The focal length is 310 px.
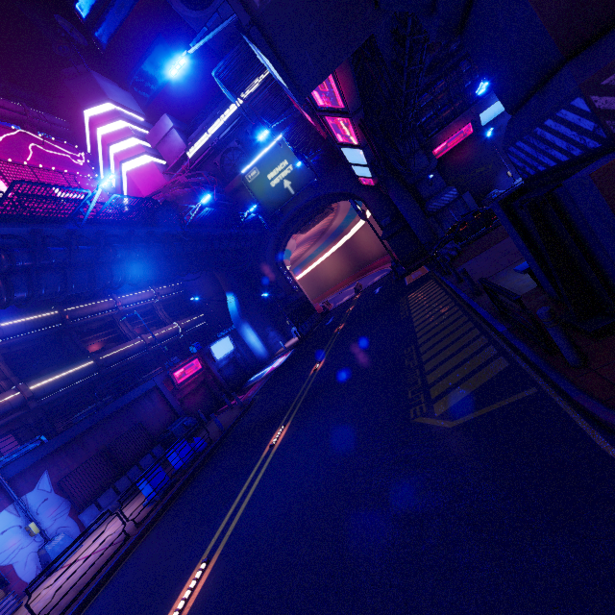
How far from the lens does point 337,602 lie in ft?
13.5

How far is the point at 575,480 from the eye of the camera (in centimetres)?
365

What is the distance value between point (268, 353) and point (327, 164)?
1946cm

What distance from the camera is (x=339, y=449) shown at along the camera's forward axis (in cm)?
761

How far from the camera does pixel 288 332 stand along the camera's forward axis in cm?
3700

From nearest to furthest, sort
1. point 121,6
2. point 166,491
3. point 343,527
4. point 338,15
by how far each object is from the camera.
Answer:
point 343,527, point 338,15, point 166,491, point 121,6

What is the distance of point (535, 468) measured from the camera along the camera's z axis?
408 centimetres

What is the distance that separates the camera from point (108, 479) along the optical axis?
15.8 m

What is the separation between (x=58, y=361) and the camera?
23125mm

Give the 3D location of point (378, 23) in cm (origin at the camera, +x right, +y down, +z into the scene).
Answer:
(155, -622, 673)

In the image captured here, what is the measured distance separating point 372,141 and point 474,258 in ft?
25.7

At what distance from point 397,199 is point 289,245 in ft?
61.1

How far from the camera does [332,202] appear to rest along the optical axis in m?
37.2

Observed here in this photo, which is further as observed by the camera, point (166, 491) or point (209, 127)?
point (209, 127)

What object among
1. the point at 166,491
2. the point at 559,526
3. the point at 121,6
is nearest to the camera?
the point at 559,526

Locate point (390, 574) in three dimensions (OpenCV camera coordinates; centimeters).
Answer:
(108, 348, 401)

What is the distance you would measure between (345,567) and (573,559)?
9.43 ft

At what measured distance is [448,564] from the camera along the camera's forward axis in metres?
3.69

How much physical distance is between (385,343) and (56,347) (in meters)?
25.0

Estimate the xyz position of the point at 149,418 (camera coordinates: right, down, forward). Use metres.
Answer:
(-10.19, 7.16, 19.83)

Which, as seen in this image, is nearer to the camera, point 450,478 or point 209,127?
point 450,478

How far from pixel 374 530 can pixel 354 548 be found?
15.6 inches

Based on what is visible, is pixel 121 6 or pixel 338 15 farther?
pixel 121 6
